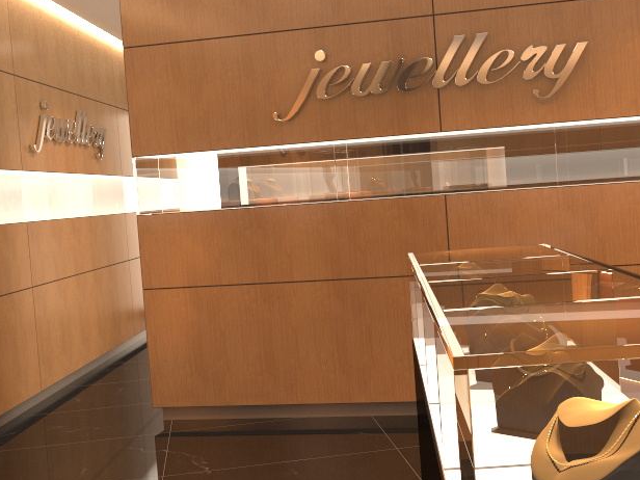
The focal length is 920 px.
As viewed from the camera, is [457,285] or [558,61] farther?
[558,61]

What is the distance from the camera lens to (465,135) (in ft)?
19.2

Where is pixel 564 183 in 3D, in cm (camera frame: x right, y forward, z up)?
(154, 572, 36)

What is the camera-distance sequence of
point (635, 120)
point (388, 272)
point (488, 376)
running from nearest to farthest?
point (488, 376) < point (635, 120) < point (388, 272)

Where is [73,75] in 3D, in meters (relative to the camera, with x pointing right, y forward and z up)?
(-2.30, 8.74, 1.54)

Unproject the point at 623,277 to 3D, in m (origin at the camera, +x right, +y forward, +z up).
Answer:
(0.82, 2.46, -0.10)

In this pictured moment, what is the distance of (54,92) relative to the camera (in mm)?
8199

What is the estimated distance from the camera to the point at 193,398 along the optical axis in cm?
643

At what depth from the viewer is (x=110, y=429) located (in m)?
6.40

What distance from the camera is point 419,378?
10.9 ft

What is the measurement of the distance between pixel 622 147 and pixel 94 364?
5514mm

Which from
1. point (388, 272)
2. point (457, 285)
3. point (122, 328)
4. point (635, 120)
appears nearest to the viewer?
point (457, 285)

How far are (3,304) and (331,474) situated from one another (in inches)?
122

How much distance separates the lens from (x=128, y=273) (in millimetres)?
10120

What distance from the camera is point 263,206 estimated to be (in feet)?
20.4

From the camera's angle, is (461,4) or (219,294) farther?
(219,294)

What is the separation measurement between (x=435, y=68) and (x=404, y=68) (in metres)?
0.20

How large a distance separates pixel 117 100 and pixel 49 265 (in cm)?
295

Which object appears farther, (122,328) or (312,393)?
(122,328)

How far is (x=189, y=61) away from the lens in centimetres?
627

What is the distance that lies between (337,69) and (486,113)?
1.01 meters

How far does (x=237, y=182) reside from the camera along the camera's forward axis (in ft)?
20.5

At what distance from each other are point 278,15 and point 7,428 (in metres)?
3.48
